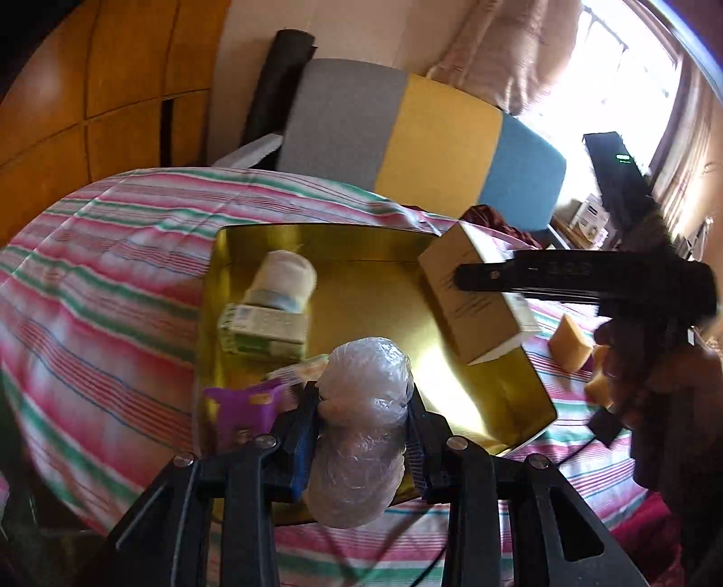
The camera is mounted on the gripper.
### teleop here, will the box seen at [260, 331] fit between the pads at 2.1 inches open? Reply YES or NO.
YES

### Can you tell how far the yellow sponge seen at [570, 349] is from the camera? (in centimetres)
The depth is 30.5 centimetres.

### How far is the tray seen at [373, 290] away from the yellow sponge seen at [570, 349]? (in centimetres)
approx 29.3 centimetres

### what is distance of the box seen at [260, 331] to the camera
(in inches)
Depth: 8.1 inches.

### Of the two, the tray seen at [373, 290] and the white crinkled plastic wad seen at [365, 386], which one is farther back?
I'd go with the tray.

